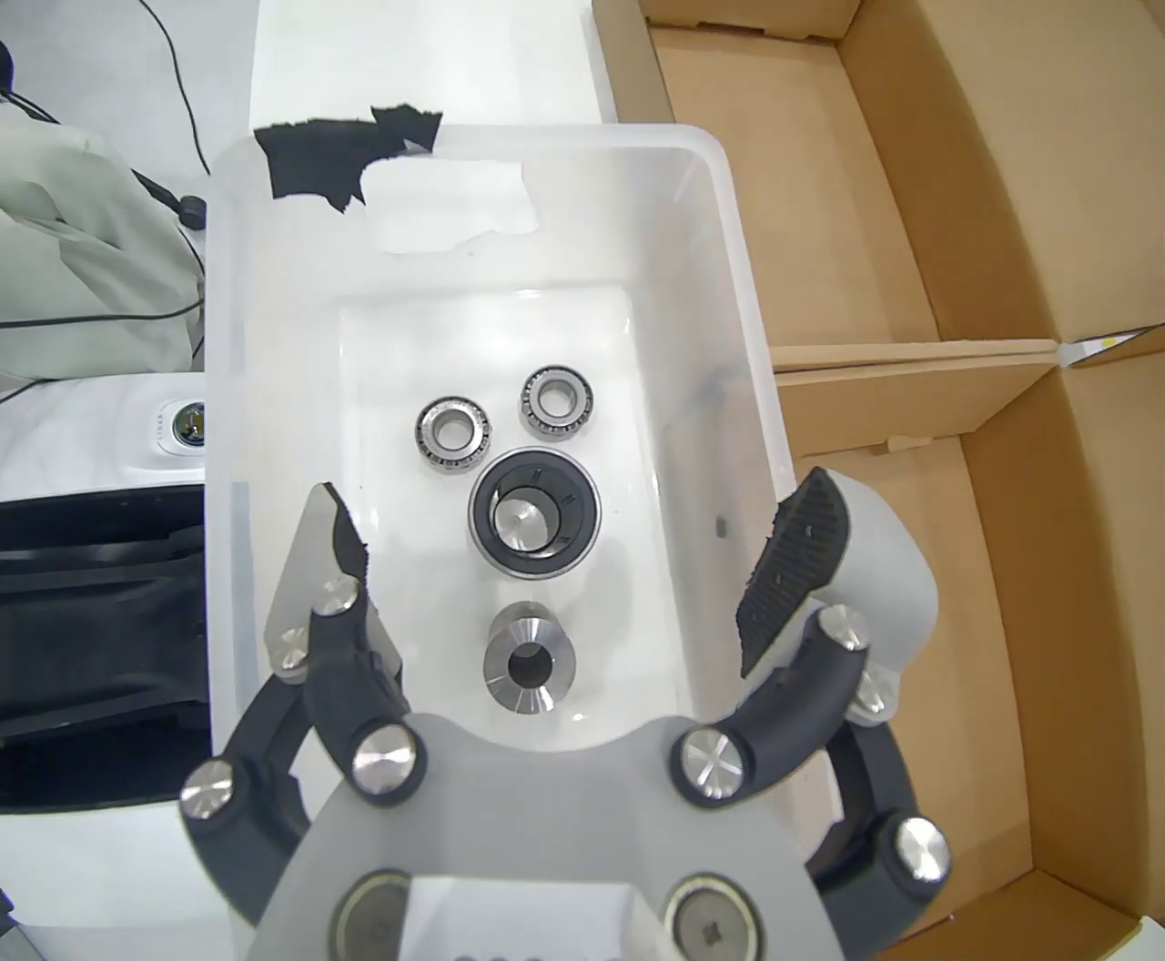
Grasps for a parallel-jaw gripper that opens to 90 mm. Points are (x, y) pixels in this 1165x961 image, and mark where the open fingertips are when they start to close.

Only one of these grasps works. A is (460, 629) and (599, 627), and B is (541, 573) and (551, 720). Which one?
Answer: A

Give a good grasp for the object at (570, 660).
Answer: [[465, 651], [592, 643]]

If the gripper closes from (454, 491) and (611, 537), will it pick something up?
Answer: Yes

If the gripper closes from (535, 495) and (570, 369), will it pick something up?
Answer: No

